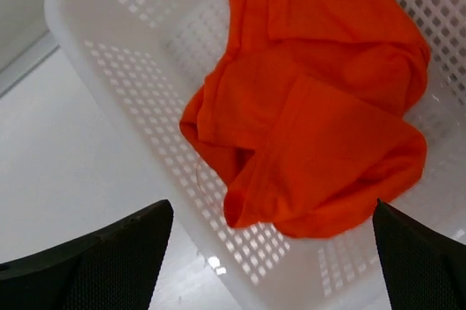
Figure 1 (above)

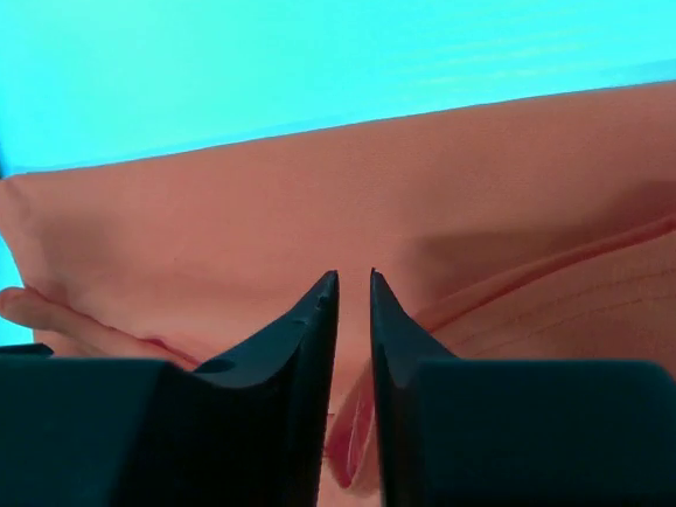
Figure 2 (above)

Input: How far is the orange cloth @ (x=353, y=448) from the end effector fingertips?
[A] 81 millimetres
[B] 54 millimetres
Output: [B] 54 millimetres
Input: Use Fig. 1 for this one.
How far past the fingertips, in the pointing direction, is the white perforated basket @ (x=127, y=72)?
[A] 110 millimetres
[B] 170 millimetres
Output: [B] 170 millimetres
